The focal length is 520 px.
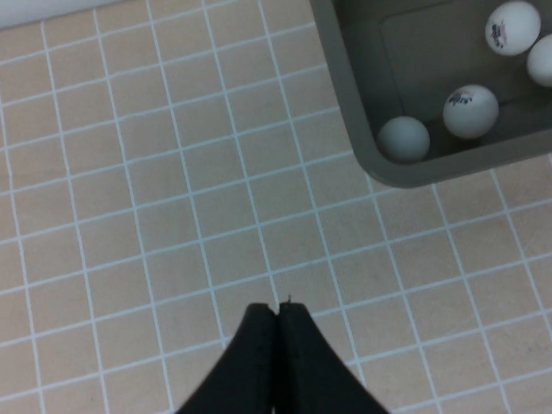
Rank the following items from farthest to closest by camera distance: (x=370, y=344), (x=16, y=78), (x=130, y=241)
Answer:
(x=16, y=78) > (x=130, y=241) > (x=370, y=344)

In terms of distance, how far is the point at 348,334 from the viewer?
395mm

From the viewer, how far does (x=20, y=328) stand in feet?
1.326

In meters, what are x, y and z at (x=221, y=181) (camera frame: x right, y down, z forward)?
(-0.045, -0.021, 0.427)

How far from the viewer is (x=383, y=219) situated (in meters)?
0.415

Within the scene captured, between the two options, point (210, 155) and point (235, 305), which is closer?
point (235, 305)

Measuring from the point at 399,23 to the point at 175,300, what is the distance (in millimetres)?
298

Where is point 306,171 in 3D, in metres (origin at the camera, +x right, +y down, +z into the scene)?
(0.025, -0.029, 0.426)

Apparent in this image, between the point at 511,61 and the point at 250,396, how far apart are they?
0.437 metres

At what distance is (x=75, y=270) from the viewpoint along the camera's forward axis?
414mm

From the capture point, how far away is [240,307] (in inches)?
15.84

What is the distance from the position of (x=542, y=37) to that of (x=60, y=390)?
0.480 m

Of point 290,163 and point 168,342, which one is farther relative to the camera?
point 290,163

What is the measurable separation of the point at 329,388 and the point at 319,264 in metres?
0.329

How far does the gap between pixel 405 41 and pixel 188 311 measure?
288 mm

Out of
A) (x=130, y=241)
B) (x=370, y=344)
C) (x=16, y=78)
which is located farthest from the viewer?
(x=16, y=78)

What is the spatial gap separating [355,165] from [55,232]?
0.823 feet

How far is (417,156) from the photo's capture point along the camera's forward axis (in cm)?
39.3

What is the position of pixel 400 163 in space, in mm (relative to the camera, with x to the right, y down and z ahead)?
(94, -33, 393)

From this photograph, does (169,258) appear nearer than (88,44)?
Yes

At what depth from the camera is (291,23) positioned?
0.457 metres

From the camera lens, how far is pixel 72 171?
434mm

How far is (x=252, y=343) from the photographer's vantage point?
9.4cm
